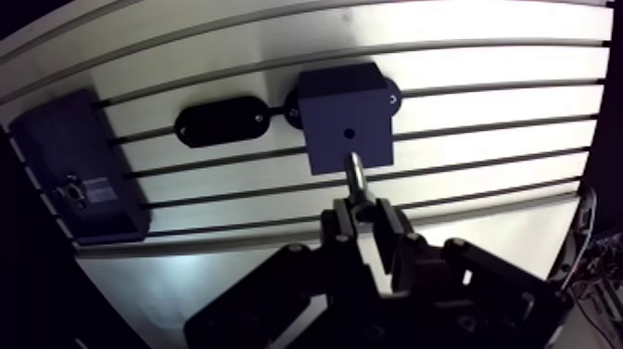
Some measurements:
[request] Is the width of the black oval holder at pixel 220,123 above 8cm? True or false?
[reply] False.
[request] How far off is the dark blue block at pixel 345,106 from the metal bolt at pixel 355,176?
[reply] 10.8cm.
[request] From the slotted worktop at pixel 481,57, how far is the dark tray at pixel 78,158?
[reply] 48.2cm.
